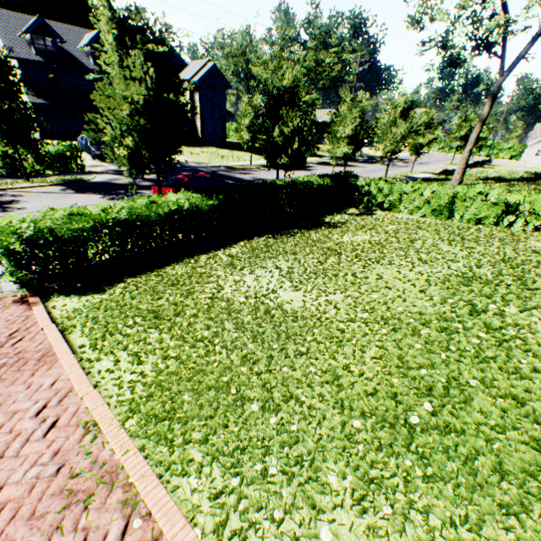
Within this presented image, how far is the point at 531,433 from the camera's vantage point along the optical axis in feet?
9.37

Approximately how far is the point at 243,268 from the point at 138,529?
580 centimetres

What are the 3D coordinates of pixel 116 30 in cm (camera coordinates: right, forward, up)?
(-502, 880, 779)

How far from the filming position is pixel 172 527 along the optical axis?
2.46m

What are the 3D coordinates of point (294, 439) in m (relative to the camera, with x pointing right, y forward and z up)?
(0.28, 3.16, -1.98)

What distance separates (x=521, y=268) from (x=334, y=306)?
476 cm

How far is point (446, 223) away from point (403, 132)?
1582 centimetres

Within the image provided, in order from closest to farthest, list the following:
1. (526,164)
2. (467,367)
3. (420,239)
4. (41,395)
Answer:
(467,367), (41,395), (420,239), (526,164)

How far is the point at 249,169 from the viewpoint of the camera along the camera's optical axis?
2644 centimetres

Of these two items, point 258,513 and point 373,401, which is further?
point 373,401

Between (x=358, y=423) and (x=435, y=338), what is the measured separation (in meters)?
2.13

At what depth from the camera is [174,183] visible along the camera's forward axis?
12.6m

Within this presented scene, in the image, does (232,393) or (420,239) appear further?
(420,239)

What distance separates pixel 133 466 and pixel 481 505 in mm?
3345

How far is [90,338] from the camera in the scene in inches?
203

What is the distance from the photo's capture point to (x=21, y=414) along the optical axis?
11.9 ft

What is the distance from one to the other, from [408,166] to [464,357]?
4103cm

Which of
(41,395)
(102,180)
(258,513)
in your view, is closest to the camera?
(258,513)

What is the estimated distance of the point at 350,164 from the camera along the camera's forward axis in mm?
35312

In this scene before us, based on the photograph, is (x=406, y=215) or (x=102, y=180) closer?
(x=406, y=215)

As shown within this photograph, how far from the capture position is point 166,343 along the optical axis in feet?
16.0

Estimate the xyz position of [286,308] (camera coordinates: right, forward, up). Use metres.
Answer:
(0.36, 5.84, -0.83)

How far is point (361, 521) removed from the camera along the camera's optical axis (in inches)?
98.7
